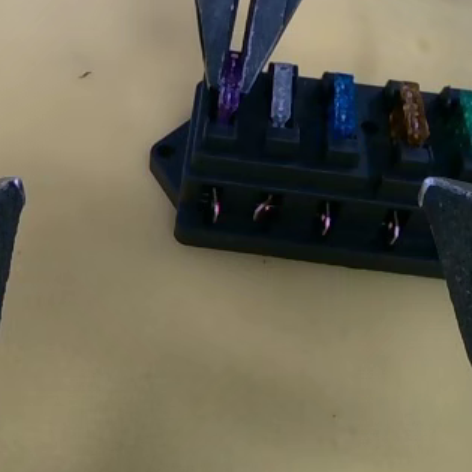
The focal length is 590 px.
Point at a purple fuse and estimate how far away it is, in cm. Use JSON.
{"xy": [231, 77], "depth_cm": 14.8}
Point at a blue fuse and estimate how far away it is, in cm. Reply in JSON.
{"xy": [340, 117], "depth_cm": 15.1}
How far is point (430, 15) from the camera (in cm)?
22.9
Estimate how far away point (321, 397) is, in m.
0.138
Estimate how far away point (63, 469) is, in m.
0.124
